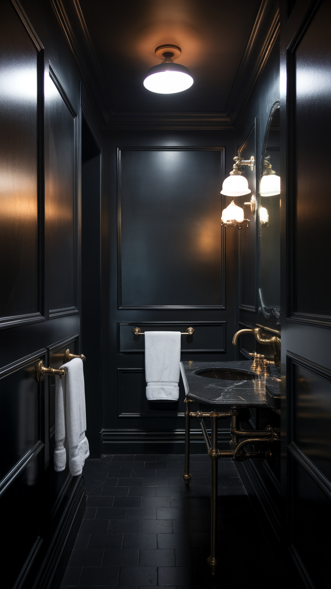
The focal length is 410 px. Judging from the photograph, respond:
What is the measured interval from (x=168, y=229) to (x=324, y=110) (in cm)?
213

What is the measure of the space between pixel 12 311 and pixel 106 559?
1.30 m

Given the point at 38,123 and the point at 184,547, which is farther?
the point at 184,547

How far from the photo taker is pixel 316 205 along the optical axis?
42.7 inches

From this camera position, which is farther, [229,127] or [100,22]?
[229,127]

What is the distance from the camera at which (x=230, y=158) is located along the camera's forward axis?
314 cm

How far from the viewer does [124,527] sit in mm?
2090

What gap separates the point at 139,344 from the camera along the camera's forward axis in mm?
3117

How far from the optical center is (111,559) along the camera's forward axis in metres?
1.84

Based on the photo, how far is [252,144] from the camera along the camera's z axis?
2545mm

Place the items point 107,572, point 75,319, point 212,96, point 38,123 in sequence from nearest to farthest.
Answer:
point 38,123
point 107,572
point 75,319
point 212,96

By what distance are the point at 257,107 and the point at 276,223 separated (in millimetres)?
805

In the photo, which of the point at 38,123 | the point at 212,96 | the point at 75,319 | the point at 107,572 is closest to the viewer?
the point at 38,123

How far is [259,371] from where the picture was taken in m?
2.15

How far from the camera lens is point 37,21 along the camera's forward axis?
144 centimetres

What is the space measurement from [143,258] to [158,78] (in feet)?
4.11

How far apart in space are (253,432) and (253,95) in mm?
1921

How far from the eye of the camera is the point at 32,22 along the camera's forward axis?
4.51ft

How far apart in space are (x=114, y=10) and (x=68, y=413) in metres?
1.83

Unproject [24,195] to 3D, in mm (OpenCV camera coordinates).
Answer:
(-455, -318, 1320)

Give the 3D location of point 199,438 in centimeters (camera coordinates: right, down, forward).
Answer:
(25, 108, 308)

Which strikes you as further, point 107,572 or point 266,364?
point 266,364

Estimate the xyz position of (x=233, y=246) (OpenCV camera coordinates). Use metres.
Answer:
(0.52, -0.37, 3.15)
